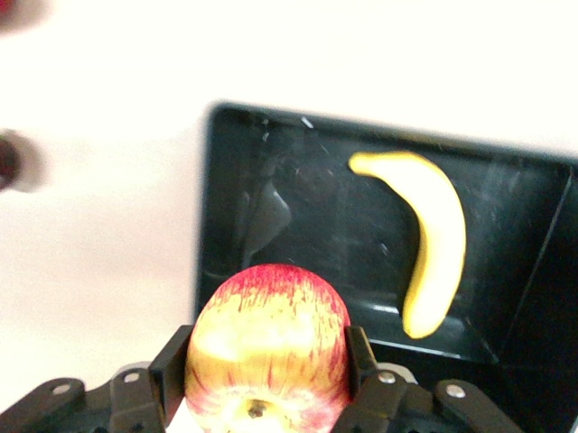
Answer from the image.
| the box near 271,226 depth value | 357 mm |
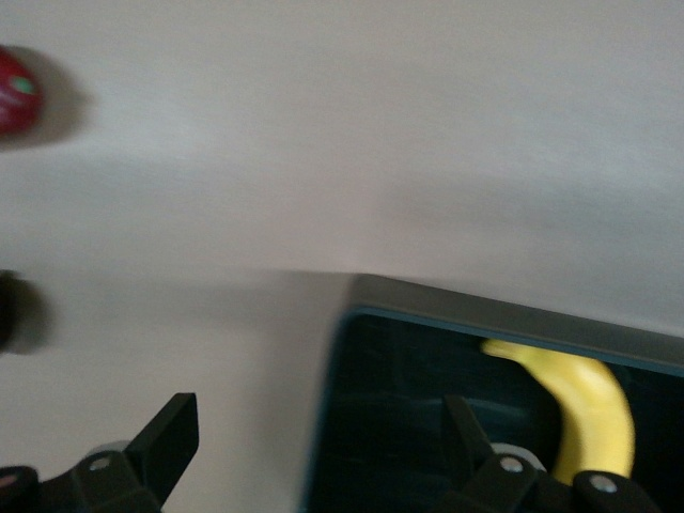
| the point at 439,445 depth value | 324 mm |
